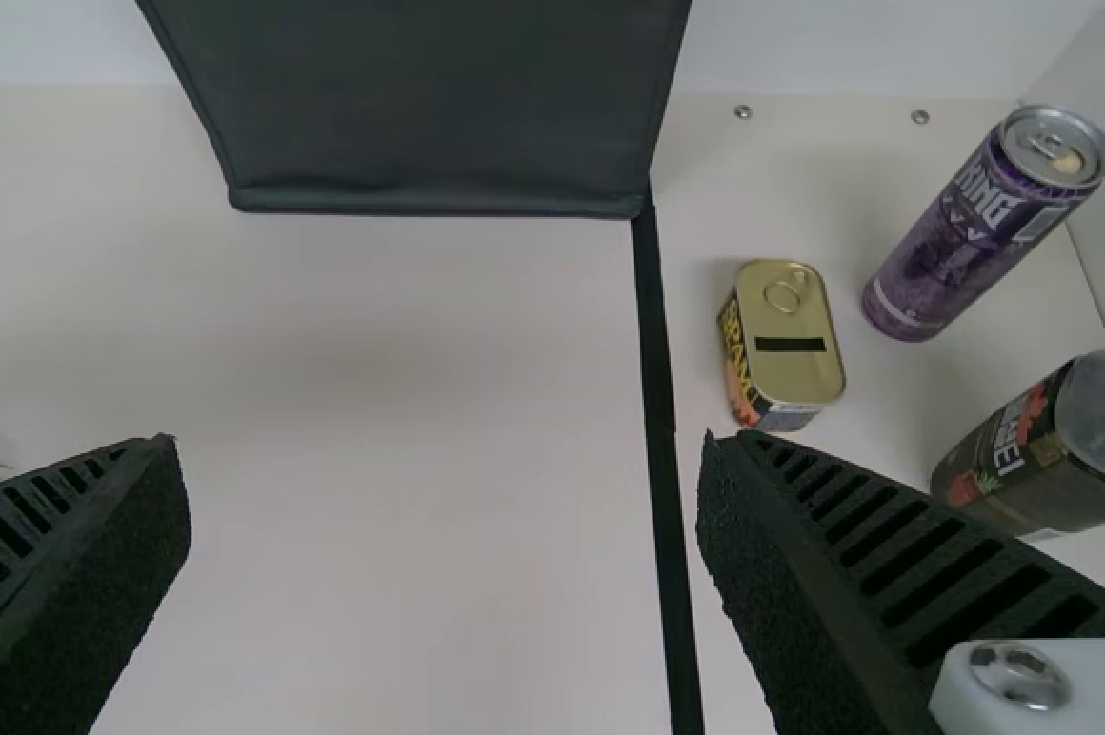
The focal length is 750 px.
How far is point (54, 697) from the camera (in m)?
0.078
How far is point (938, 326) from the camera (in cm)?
48.2
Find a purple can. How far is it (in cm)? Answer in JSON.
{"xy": [1035, 168], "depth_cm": 37.2}
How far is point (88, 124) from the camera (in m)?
0.569
